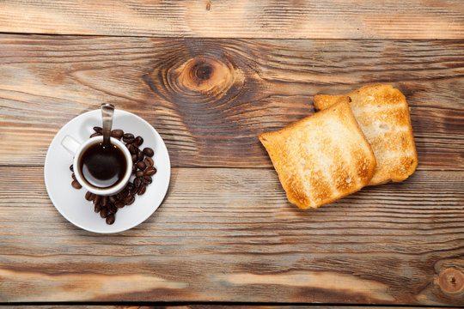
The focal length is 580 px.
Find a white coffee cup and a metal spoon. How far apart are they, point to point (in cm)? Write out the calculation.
White coffee cup: pixel (78, 156), depth ~ 63.0 cm
Metal spoon: pixel (106, 123), depth ~ 61.7 cm
Offset in the image plane ~ 4.9 cm
Depth offset = 63.0 - 61.7 = 1.3 cm
Distance = sqrt(offset in the image plane**2 + depth offset**2) = sqrt(4.9**2 + 1.3**2) = 5.1 cm
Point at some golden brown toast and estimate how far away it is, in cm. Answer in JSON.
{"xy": [321, 156], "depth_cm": 66.6}
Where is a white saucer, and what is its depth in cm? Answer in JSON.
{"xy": [76, 197], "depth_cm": 65.7}
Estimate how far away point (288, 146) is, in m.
0.68
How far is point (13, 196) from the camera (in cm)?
68.5
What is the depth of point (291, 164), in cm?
67.3
